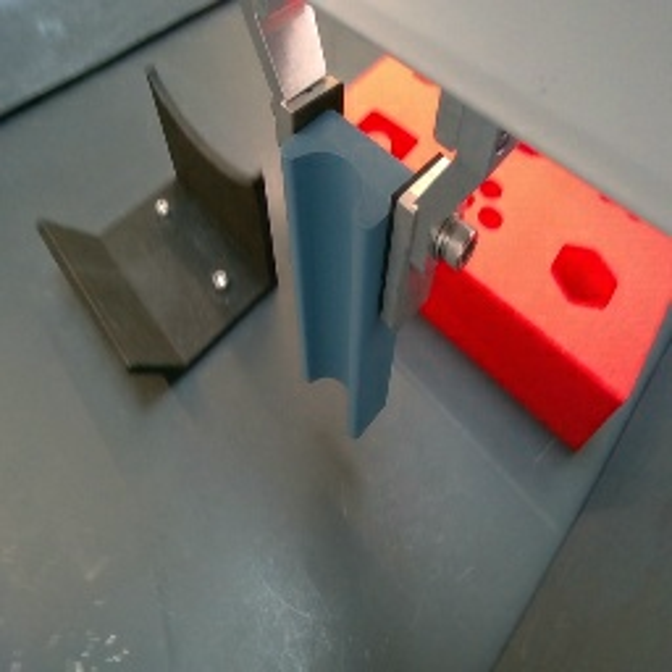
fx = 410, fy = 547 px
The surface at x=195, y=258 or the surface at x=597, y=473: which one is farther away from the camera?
The surface at x=195, y=258
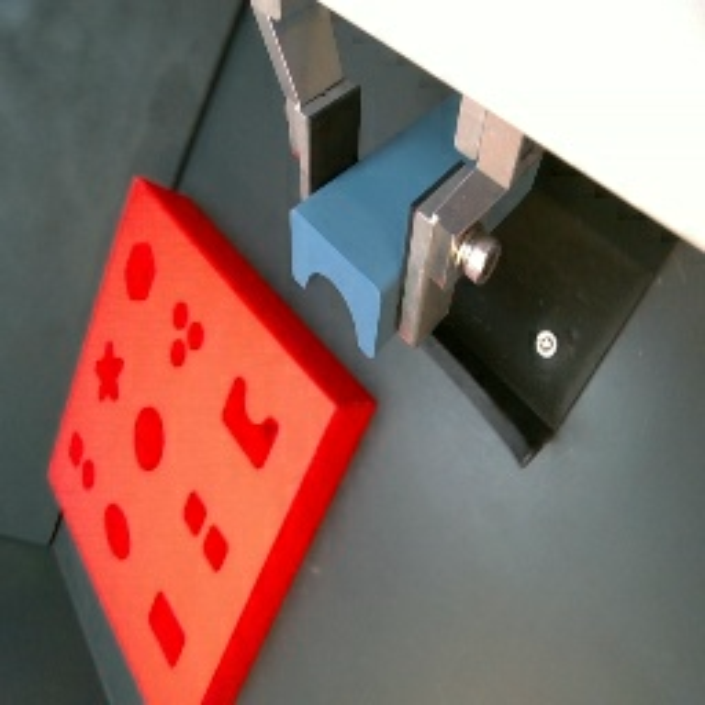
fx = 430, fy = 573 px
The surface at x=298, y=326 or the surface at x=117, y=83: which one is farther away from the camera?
The surface at x=117, y=83
